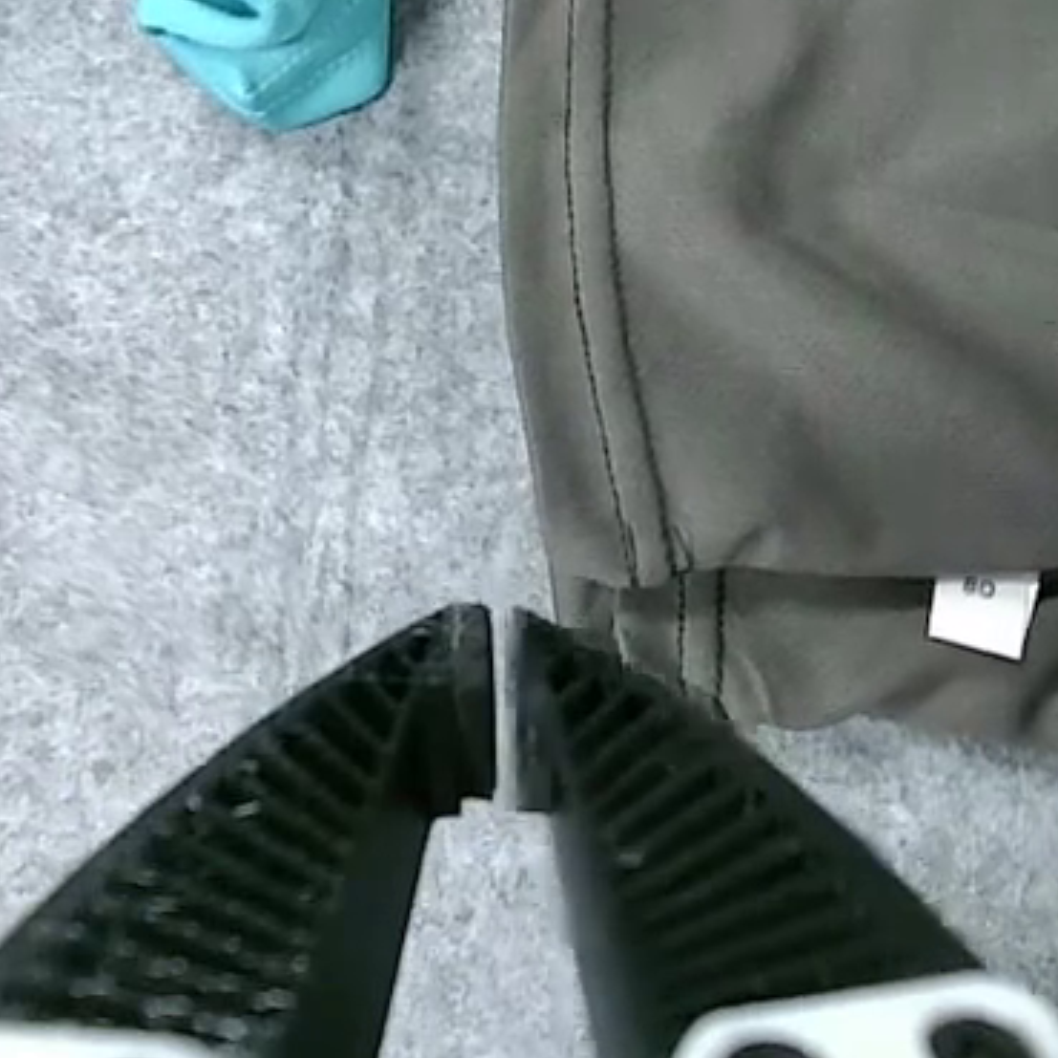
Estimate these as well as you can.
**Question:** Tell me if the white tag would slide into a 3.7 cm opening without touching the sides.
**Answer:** Yes

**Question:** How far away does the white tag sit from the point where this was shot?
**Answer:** The camera is 21.1 cm from the white tag.

